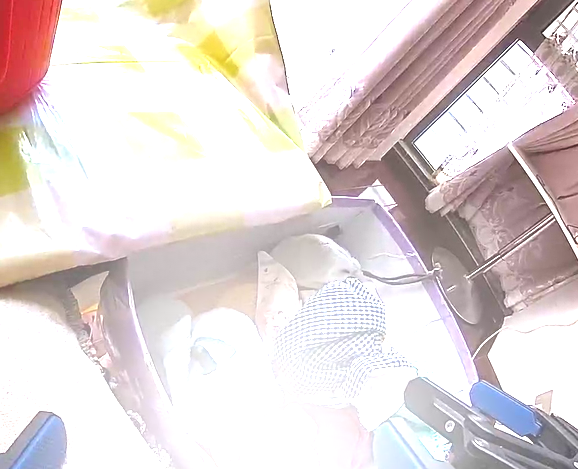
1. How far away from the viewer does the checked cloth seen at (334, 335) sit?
268 millimetres.
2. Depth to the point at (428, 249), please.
1786 millimetres.
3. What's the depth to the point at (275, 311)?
316 millimetres.
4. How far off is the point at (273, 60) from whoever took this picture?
325 millimetres.
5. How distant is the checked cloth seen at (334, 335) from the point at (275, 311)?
67 millimetres.
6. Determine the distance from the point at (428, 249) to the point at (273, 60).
1639 millimetres.
